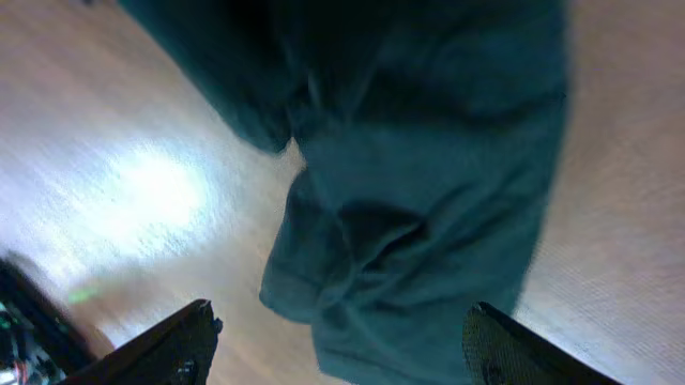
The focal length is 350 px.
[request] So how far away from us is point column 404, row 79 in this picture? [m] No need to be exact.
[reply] It's roughly 0.24 m from the lens.
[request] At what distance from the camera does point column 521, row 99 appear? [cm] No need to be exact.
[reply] About 22 cm from the camera.
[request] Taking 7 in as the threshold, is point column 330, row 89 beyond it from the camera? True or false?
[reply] true
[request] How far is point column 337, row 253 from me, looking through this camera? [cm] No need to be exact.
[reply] I'd estimate 26 cm.
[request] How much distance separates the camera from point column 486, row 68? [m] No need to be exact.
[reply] 0.22 m or so.
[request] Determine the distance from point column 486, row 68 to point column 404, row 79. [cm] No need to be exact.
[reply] ~5 cm
